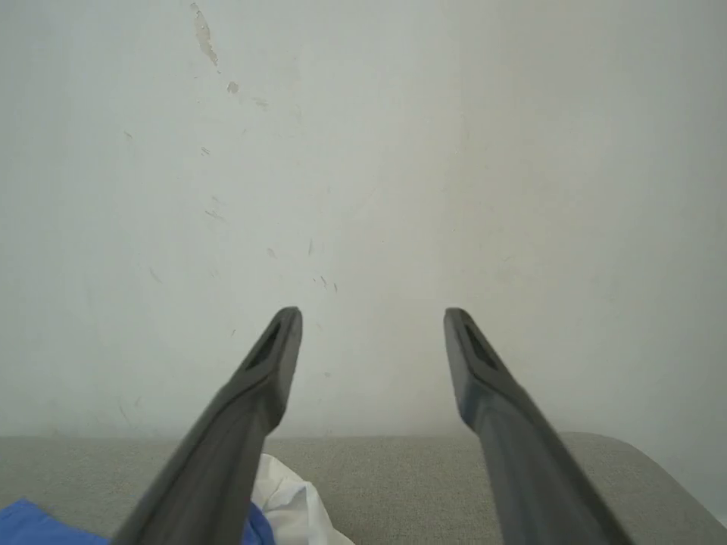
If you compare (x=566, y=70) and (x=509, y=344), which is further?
(x=509, y=344)

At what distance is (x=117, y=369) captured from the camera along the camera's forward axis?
0.665 meters

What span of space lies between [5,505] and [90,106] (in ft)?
1.765

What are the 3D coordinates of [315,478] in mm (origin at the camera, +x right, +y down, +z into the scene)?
(-56, 237, 431)

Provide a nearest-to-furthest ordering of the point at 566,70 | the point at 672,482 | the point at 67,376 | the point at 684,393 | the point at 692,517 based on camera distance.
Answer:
the point at 692,517 < the point at 672,482 < the point at 566,70 < the point at 684,393 < the point at 67,376

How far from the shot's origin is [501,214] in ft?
1.772

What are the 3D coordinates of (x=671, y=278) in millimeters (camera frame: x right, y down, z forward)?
(453, 8, 531)

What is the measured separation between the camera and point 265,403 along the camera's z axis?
84mm

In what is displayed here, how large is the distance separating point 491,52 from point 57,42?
631 millimetres

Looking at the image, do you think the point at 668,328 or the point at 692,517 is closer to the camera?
the point at 692,517

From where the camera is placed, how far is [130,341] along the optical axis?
65.1 cm

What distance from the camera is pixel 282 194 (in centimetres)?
56.9

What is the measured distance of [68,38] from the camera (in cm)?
54.3

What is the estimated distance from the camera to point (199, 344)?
0.639 m

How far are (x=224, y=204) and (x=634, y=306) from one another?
0.641 m

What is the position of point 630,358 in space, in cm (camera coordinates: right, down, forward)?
(41.3, 13.4, 56.4)

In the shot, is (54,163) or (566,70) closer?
(566,70)

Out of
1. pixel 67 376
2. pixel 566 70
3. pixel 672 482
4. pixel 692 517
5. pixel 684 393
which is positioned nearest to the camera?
pixel 692 517

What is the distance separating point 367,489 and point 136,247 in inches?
19.96

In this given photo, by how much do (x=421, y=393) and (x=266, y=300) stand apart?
296 millimetres

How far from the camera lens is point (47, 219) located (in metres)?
0.617

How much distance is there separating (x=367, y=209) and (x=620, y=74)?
38.9 cm

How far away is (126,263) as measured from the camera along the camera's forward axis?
62.0 cm
